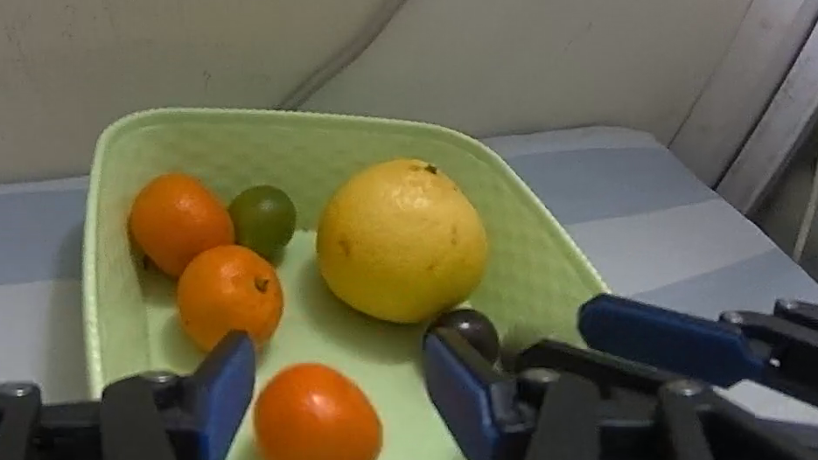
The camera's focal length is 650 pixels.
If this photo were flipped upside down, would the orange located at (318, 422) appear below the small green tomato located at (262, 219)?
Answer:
no
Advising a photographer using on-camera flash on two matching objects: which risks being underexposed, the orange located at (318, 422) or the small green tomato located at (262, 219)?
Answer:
the small green tomato
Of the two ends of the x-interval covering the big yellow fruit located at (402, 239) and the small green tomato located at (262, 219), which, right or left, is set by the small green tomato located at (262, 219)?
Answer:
left
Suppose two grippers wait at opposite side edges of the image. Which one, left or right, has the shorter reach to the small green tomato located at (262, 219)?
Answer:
left
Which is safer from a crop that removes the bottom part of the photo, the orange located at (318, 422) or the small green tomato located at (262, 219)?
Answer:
the small green tomato
